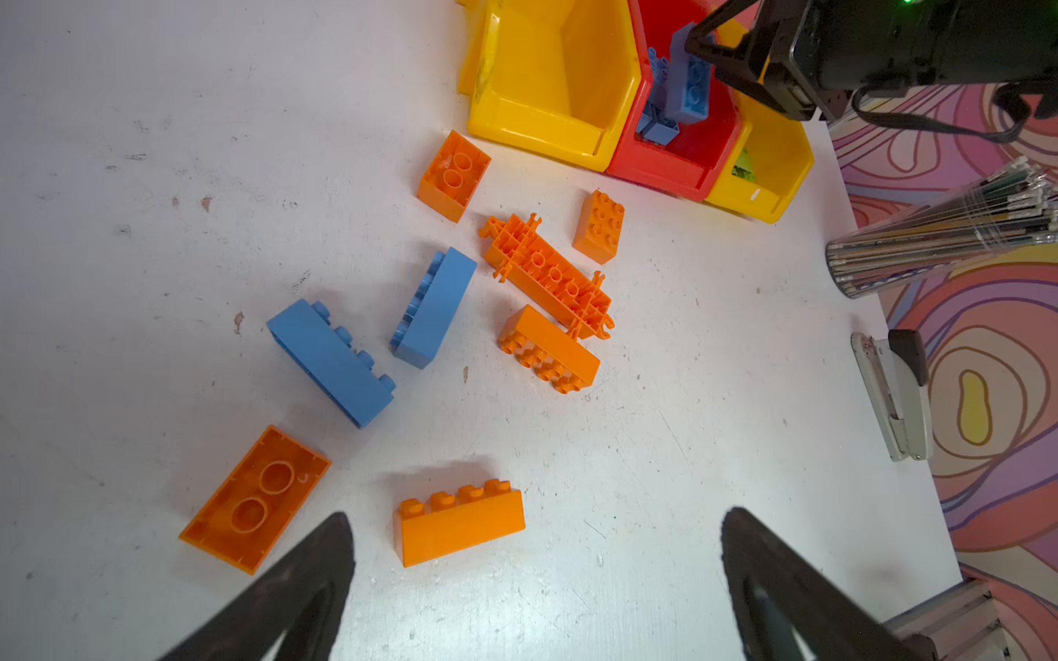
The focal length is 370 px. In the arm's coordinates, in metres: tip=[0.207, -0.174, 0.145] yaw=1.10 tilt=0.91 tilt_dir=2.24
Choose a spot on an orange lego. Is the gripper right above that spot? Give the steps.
Orange lego: pixel (458, 524)
Spot straight below the gripper: (417, 499)
Offset right in the picture ≈ 0.018 m
Offset up in the picture ≈ -0.010 m
Picture right, in the arm's axes = (cos(yaw), sin(yaw)) = (cos(1.10), sin(1.10)) = (0.454, 0.891)
Picture up, in the arm's axes = (-sin(yaw), cos(yaw)) = (-0.891, 0.454)
Move = offset right · picture right + offset up · picture up = 0.018 · (0.454, 0.891) + (-0.010) · (-0.891, 0.454) = (0.017, 0.011) m
New position = tip + move = (0.207, -0.174) + (0.017, 0.011) = (0.224, -0.163) m
Distance to move = √(0.017² + 0.011²) = 0.02025 m
Lined up (within 0.02 m)? 0.02025 ≥ 0.02, so no
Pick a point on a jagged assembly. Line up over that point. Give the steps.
Jagged assembly: pixel (547, 274)
Spot straight below the gripper: (417, 499)
Offset right in the picture ≈ 0.075 m
Offset up in the picture ≈ 0.135 m
Picture right, in the arm's axes = (cos(yaw), sin(yaw)) = (cos(1.10), sin(1.10)) = (0.454, 0.891)
Picture up, in the arm's axes = (-sin(yaw), cos(yaw)) = (-0.891, 0.454)
Move = offset right · picture right + offset up · picture up = 0.075 · (0.454, 0.891) + 0.135 · (-0.891, 0.454) = (-0.086, 0.128) m
New position = tip + move = (0.207, -0.174) + (-0.086, 0.128) = (0.121, -0.046) m
Distance to move = √((-0.086)² + 0.128²) = 0.154 m
Already lined up (within 0.02 m)? 0.154 ≥ 0.02, so no
